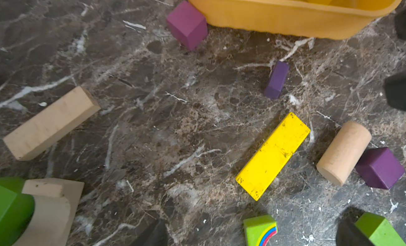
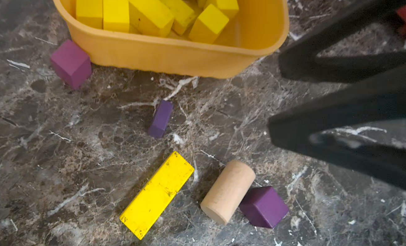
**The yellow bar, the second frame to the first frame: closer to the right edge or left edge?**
right edge

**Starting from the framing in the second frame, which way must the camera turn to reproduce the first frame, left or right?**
left

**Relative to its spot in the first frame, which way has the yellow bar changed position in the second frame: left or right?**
left

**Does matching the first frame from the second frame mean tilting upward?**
no

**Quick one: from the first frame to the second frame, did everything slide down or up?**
down

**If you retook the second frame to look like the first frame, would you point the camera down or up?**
down

